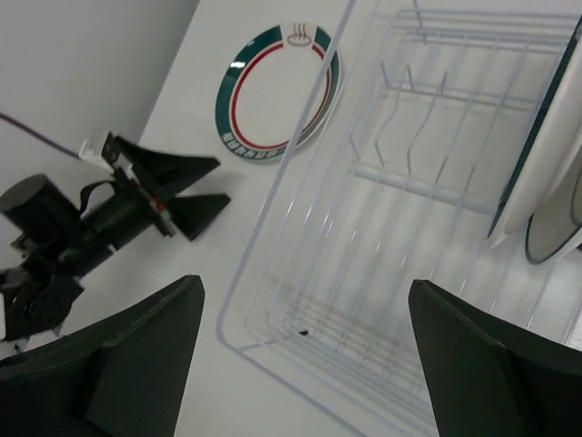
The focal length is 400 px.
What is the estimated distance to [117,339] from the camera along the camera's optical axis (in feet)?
0.293

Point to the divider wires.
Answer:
(426, 125)

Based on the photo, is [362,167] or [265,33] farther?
[265,33]

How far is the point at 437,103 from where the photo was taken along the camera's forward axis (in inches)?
17.32

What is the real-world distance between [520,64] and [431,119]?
0.331 ft

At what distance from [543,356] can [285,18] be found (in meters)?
0.614

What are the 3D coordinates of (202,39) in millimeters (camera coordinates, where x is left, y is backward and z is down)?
(147, -685, -299)

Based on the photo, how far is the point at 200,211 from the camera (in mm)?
532

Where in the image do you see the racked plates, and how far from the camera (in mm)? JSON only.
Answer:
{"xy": [574, 135], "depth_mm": 230}

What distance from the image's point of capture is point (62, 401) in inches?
2.65

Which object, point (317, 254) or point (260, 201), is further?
point (260, 201)

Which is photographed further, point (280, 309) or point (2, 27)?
point (2, 27)

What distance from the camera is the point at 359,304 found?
16.90 inches

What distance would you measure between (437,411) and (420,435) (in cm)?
30.1

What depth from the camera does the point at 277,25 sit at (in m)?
0.582

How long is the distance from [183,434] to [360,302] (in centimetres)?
29.4

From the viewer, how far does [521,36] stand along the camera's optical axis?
408 millimetres

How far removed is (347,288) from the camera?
17.38 inches

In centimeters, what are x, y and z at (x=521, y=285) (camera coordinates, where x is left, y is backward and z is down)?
(-21.0, -35.3, 6.1)
